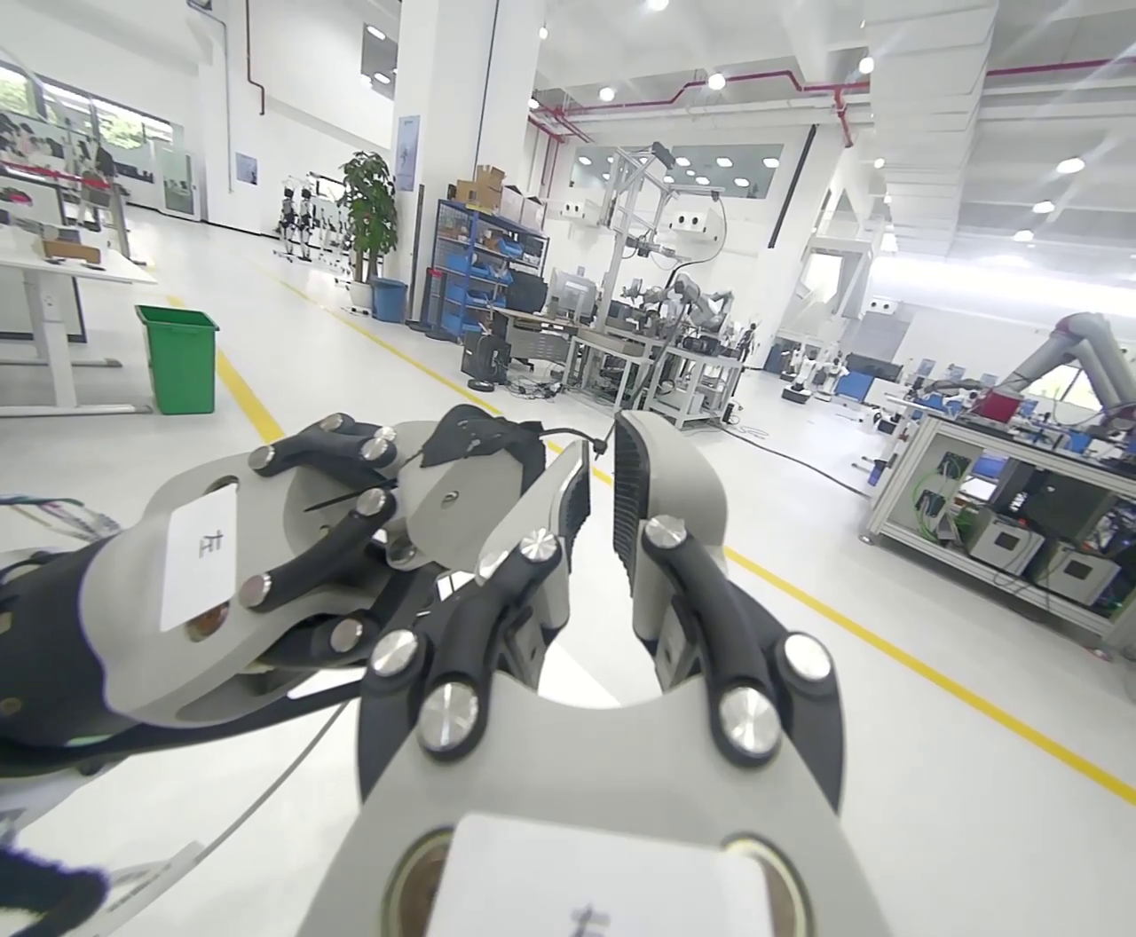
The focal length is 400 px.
What would the green bin near (179, 359) measure tip to tip? Reply in plain English. Answer: It measures roughly 0.54 m.
